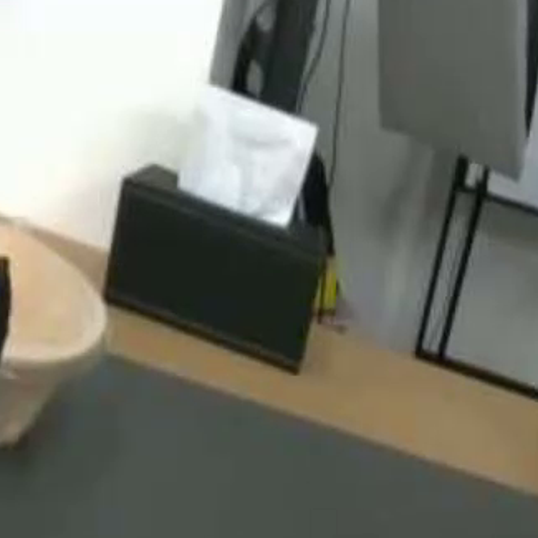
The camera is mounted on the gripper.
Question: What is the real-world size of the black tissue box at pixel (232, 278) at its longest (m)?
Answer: Somewhere around 0.193 metres.

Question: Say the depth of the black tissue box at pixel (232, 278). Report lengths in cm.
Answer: Estimated at 74.7 centimetres.

